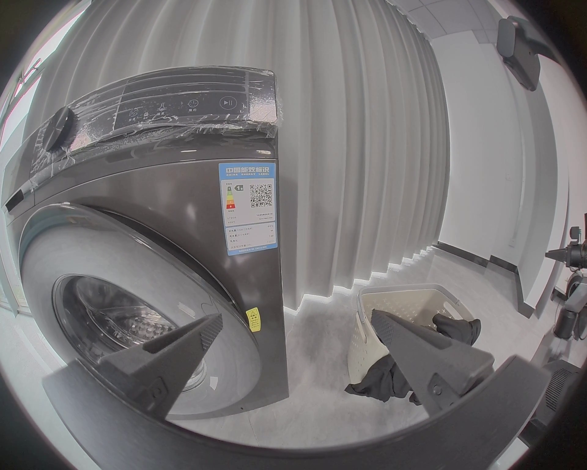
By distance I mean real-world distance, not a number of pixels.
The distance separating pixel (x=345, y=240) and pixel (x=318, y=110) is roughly 28.0 in.
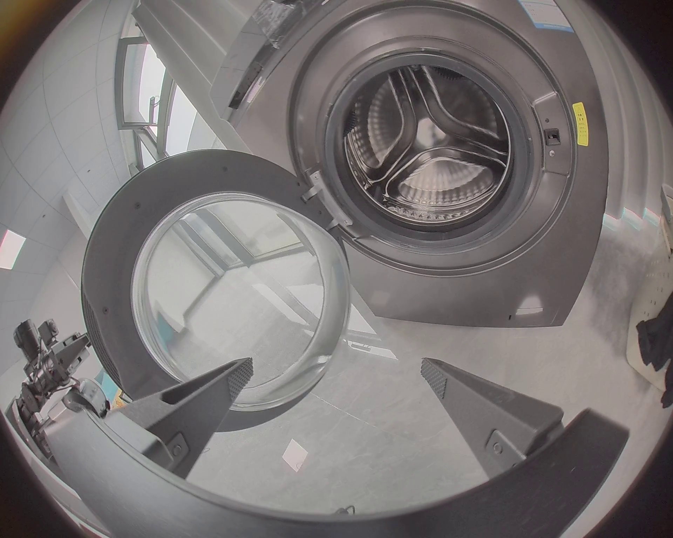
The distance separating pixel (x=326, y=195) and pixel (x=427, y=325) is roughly 19.4 in.
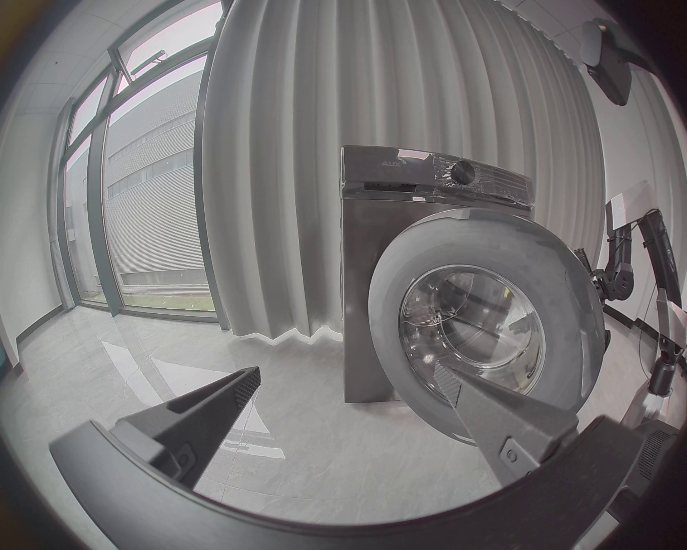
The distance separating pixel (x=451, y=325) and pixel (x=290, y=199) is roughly 32.0 in.
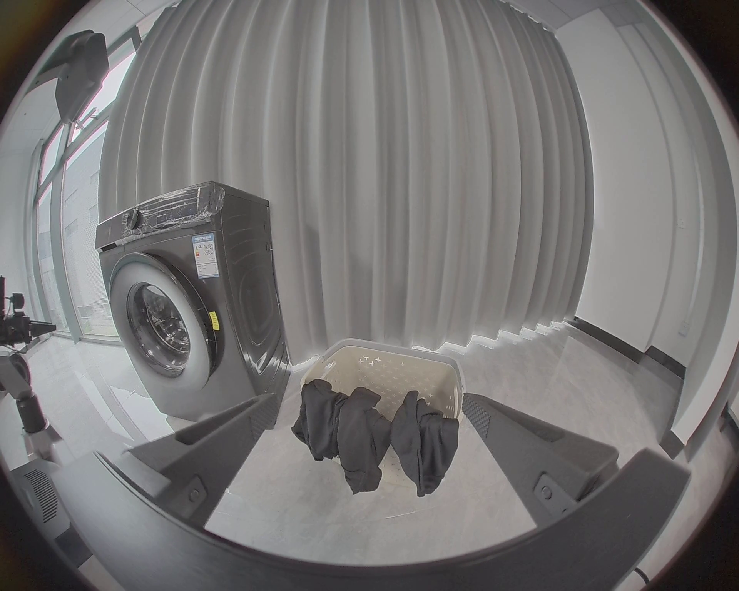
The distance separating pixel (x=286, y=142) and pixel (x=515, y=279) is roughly 57.8 in.
